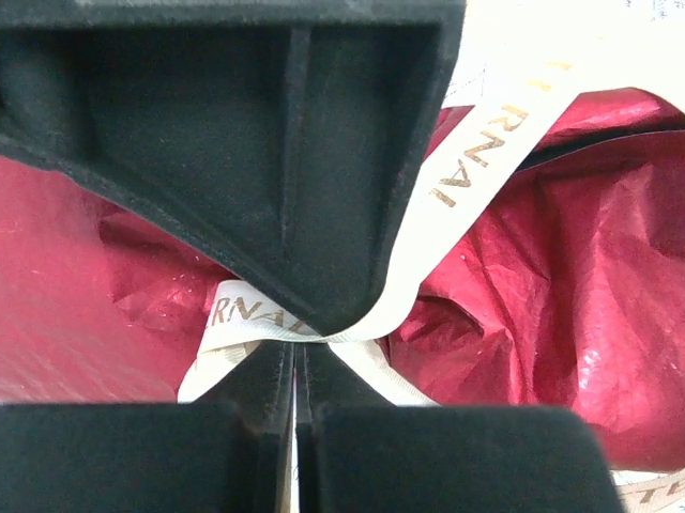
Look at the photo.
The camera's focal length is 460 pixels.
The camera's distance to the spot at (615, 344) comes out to 0.13 m.
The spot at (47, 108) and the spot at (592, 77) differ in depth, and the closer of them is the spot at (47, 108).
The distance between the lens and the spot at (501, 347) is 0.13 m.
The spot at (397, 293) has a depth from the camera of 0.12 m.
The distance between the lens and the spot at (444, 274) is 0.14 m.
